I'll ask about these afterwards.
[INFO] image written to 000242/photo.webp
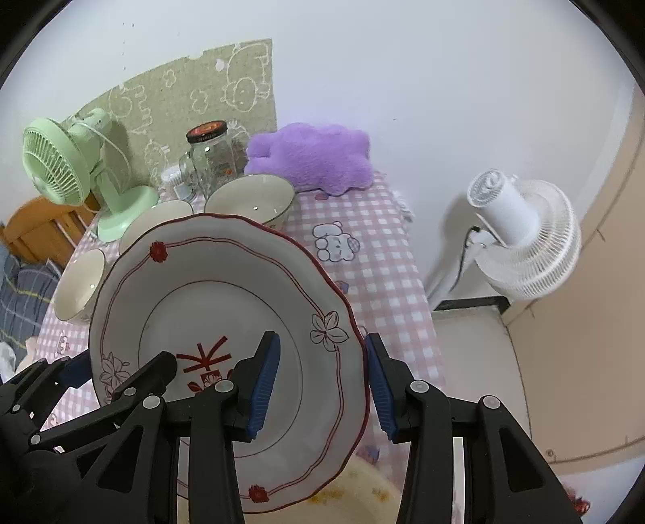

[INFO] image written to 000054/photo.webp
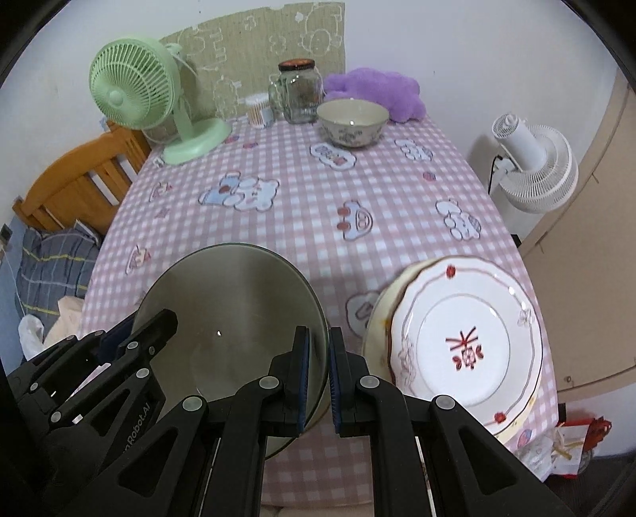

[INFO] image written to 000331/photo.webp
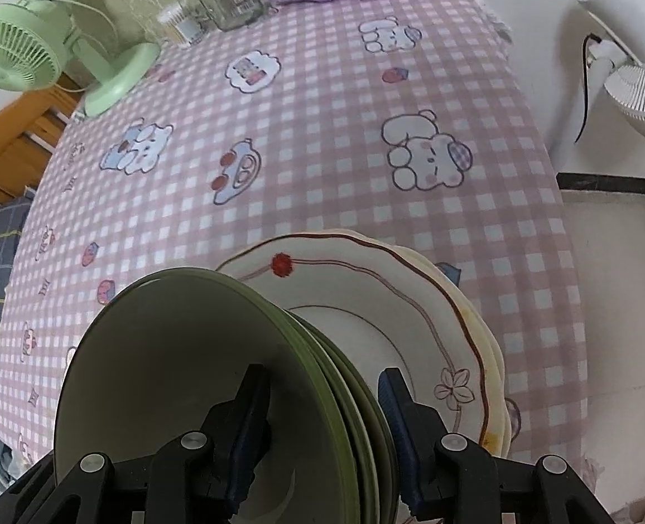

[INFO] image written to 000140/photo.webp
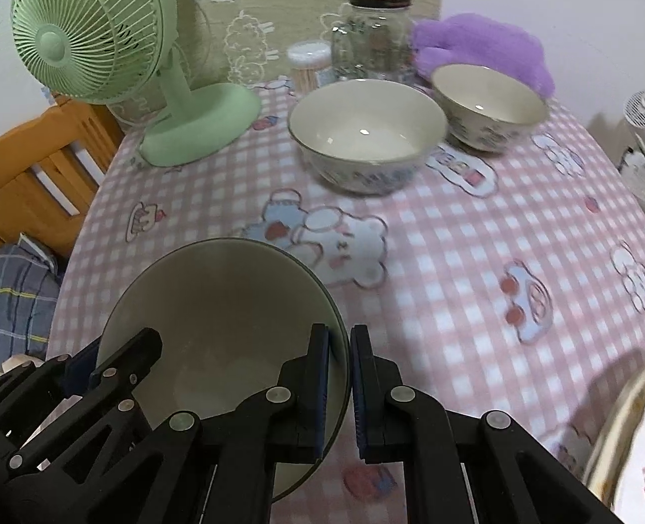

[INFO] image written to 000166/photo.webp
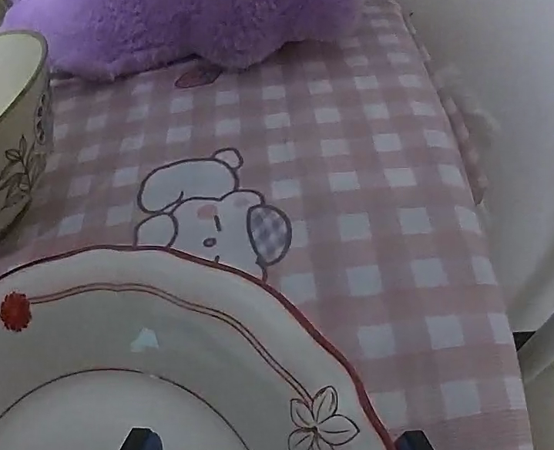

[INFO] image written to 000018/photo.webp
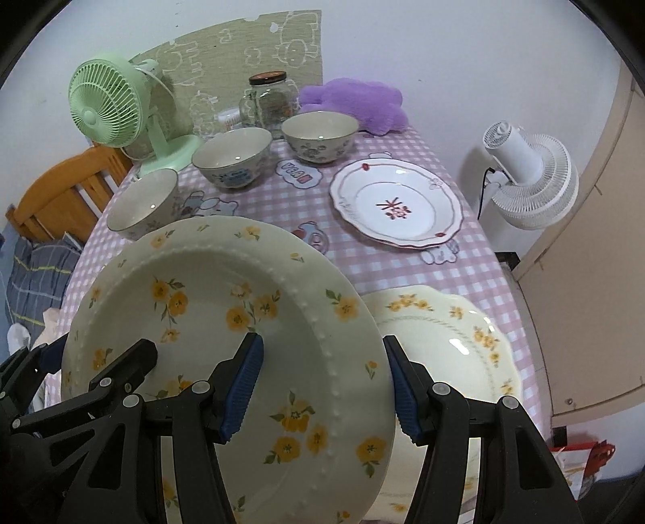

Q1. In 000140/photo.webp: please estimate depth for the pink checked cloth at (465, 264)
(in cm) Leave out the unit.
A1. 22.4

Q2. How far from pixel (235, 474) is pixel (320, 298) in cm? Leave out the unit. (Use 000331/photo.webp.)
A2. 12.2

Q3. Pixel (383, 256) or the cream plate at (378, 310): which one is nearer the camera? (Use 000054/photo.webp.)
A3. cream plate at (378, 310)

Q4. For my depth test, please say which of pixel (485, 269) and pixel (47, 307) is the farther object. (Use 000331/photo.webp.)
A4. pixel (47, 307)

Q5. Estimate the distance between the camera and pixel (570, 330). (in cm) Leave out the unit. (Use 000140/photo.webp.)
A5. 18.2

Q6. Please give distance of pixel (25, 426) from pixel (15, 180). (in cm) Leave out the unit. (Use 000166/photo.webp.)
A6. 9.3

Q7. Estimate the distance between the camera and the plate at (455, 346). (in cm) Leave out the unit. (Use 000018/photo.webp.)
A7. 20.8

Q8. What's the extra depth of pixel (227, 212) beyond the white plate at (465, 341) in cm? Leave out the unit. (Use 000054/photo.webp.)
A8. 13.3

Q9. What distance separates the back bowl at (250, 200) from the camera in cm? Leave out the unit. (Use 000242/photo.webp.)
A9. 35.2

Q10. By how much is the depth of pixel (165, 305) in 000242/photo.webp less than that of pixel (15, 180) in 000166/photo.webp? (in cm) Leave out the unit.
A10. 3.2

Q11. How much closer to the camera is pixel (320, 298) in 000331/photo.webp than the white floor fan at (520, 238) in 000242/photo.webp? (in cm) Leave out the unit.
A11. 19.3

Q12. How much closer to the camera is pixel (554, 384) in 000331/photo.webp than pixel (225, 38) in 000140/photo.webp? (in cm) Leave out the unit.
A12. 18.5

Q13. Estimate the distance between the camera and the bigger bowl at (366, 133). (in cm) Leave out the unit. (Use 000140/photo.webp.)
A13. 26.8

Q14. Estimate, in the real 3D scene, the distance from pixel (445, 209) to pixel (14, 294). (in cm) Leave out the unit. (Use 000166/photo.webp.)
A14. 16.5

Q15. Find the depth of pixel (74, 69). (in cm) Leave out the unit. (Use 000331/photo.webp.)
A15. 51.9

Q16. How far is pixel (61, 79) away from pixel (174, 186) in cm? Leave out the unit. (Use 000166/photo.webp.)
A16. 14.9

